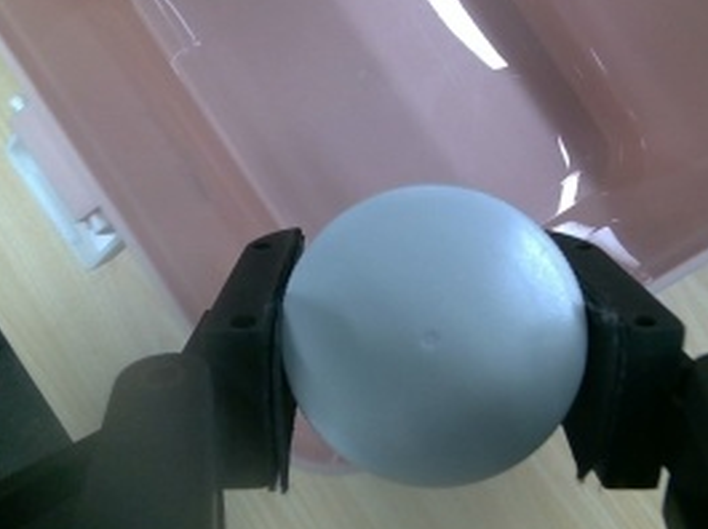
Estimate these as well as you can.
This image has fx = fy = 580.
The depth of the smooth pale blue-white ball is 0.08 m.
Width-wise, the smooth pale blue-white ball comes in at 0.04 m.
